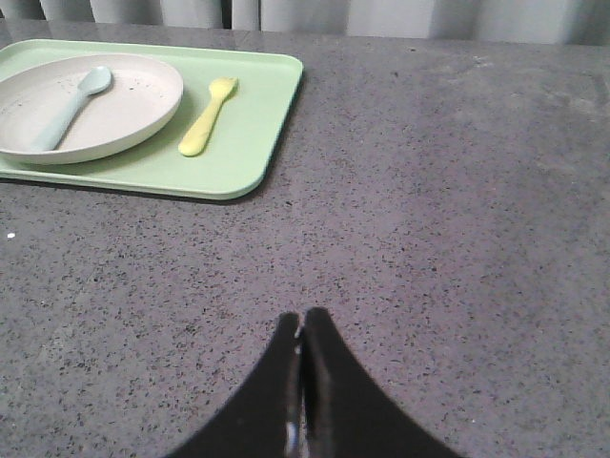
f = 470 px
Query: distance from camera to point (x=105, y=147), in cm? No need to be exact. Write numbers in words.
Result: forty centimetres
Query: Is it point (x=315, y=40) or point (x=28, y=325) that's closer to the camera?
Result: point (x=28, y=325)
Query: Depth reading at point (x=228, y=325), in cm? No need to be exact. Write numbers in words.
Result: twenty-nine centimetres
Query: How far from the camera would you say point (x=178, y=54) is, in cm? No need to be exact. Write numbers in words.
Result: fifty-nine centimetres
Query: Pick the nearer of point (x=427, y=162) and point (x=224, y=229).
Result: point (x=224, y=229)
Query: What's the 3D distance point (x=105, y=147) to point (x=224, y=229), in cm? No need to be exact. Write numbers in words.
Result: thirteen centimetres
